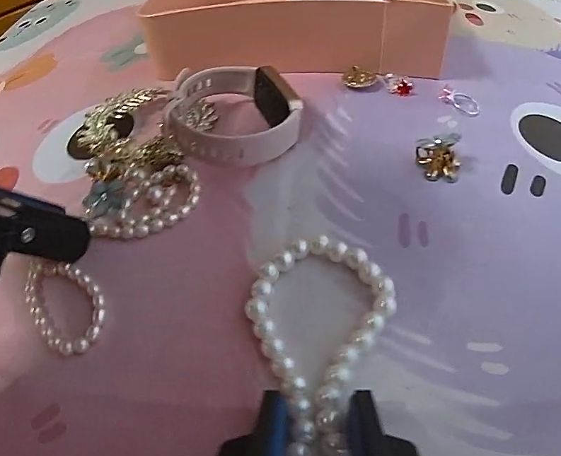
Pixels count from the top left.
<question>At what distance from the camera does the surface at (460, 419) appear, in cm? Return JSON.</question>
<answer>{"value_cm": 11.8}</answer>
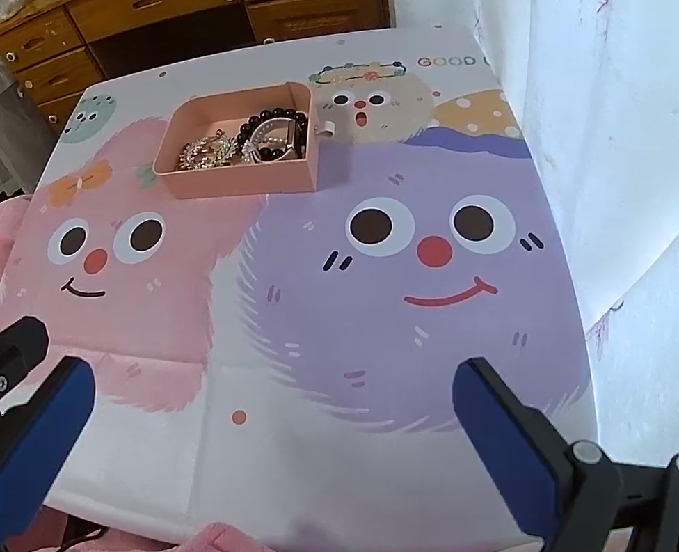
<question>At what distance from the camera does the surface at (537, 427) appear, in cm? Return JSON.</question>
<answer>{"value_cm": 8.5}</answer>
